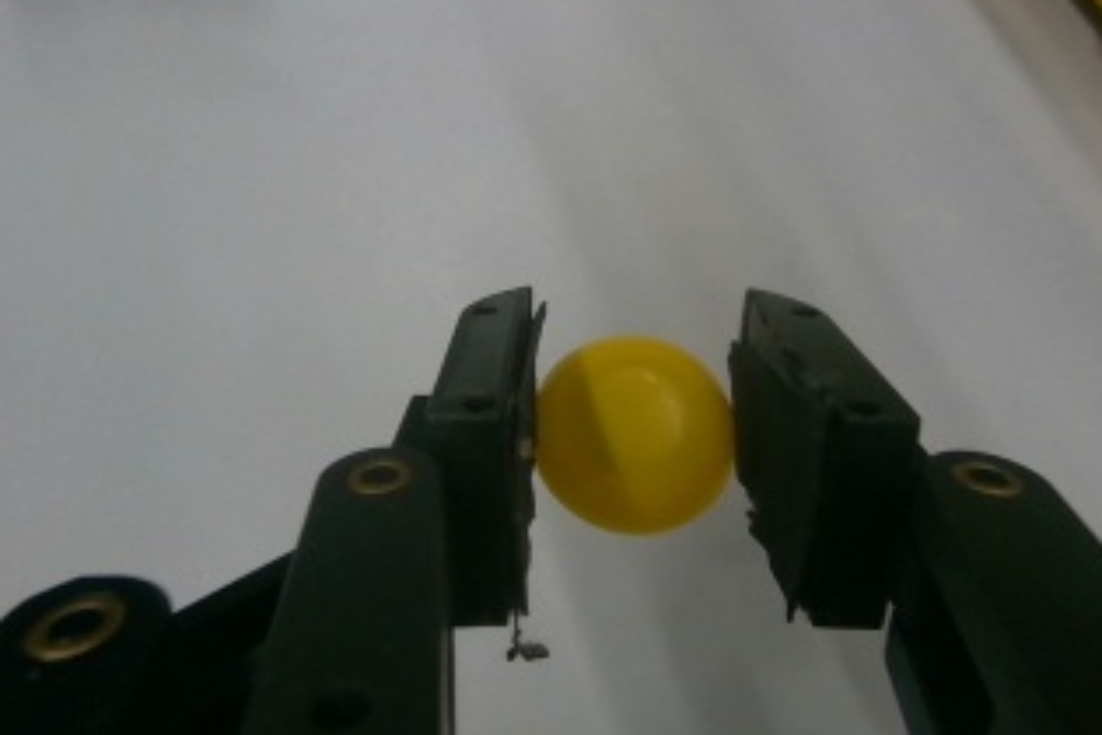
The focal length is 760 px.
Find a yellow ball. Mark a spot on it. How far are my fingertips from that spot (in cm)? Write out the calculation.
Where the fingertips would meet: pixel (621, 372), depth: about 11.2 cm
Yellow ball: pixel (631, 404), depth: about 8.7 cm
Ahead = object depth - fingertip depth = 8.7 - 11.2 = -2.5 cm
Right of the fingertips: about -0.1 cm
Down from the fingertips: about 0.2 cm
Distance = sqrt(ahead^2 + right^2 + down^2) = sqrt((-2.5)^2 + (-0.1)^2 + 0.2^2) = 2.5 cm
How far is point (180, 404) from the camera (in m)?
0.185
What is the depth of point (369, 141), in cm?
21.2
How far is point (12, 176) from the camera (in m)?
0.206
